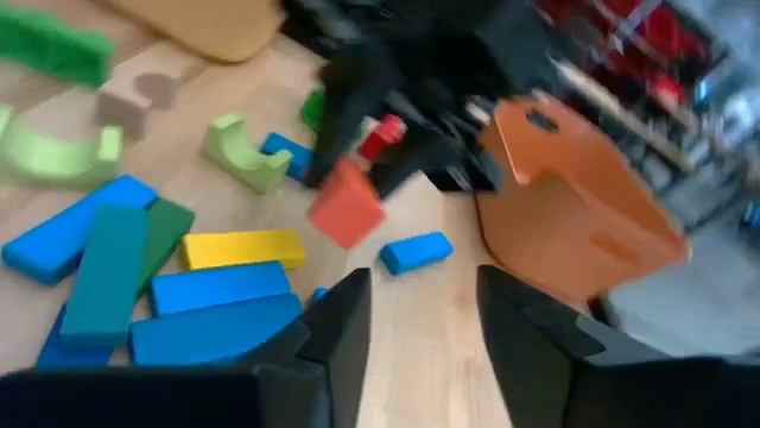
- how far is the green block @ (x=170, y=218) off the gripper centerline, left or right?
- Left by 14.0 centimeters
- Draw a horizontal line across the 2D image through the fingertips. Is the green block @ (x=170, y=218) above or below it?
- Above
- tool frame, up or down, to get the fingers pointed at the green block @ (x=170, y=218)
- Down
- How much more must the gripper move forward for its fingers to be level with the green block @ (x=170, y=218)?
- 12.0 centimeters
